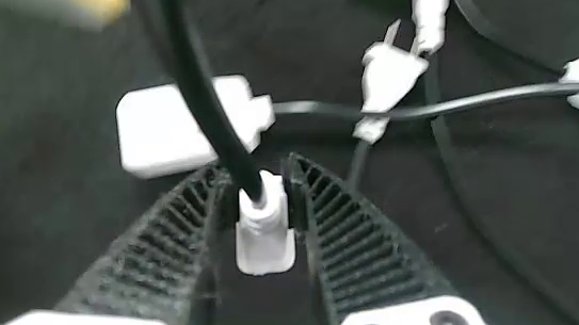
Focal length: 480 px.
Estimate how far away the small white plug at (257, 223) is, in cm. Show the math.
Physical size ≈ 1.4 cm
Edges: (236, 223), (288, 223)
Size in the image = 288 - 236 = 52 px
Distance from the camera = focal length * physical size / size in the image = 480 * 1.4 / 52 = 12.9 cm
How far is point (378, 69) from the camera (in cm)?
20.6
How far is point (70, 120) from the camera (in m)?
0.206
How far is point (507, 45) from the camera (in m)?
0.222
